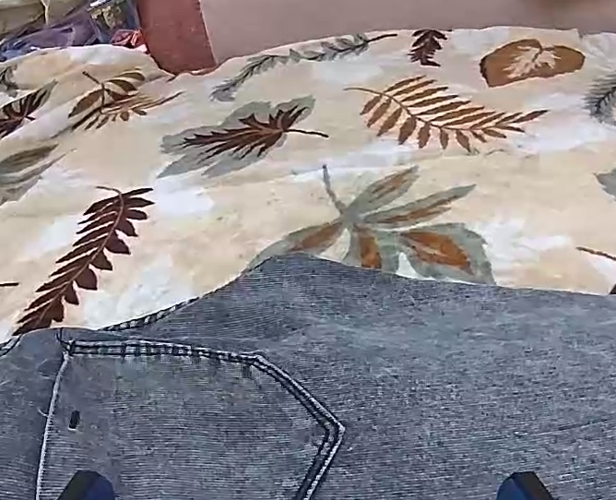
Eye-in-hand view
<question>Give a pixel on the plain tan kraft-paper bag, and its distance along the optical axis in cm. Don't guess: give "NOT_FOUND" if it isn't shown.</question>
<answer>NOT_FOUND</answer>
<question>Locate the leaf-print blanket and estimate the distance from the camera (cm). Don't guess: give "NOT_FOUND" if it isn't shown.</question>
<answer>305,174, 44 cm</answer>
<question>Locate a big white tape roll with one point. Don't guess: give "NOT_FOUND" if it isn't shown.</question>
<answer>NOT_FOUND</answer>
